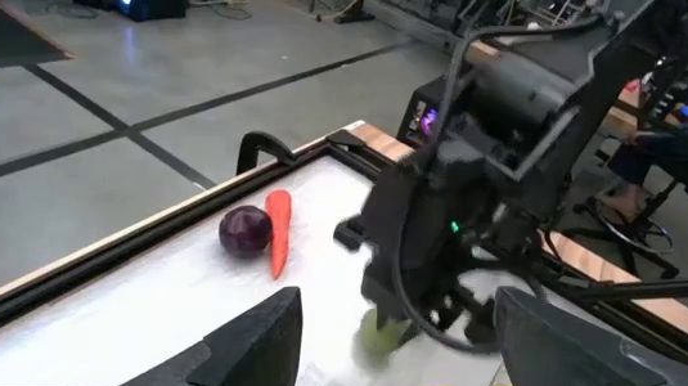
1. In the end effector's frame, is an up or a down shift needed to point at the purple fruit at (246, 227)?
down
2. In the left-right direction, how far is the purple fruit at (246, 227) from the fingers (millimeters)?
left by 154 millimetres
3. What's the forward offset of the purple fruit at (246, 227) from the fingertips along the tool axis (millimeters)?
394 millimetres
